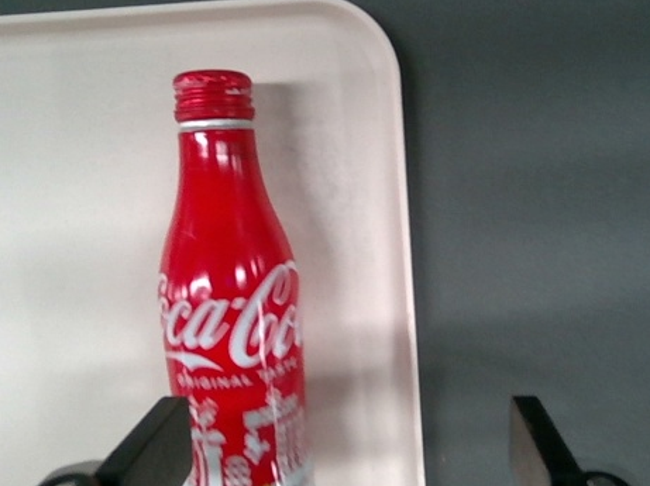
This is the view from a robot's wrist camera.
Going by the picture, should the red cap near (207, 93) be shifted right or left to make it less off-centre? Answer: right
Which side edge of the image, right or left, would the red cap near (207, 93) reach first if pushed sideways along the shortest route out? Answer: left
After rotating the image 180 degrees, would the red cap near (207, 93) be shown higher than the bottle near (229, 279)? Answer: no
